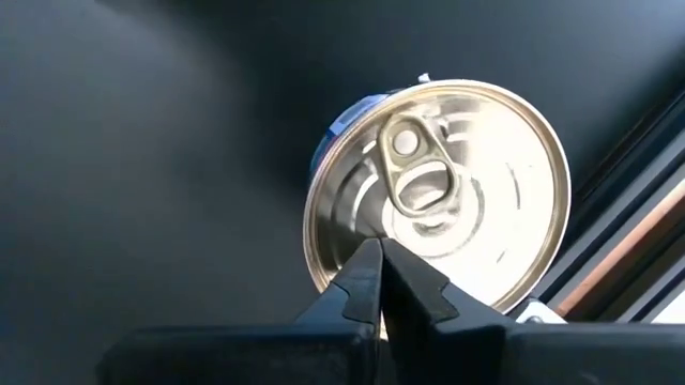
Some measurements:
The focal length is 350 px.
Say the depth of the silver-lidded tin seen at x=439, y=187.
About 0.114 m.
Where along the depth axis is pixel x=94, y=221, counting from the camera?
About 0.135 m.
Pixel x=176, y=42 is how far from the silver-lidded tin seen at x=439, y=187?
About 0.105 m.
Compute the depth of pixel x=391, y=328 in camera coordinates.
About 0.086 m.
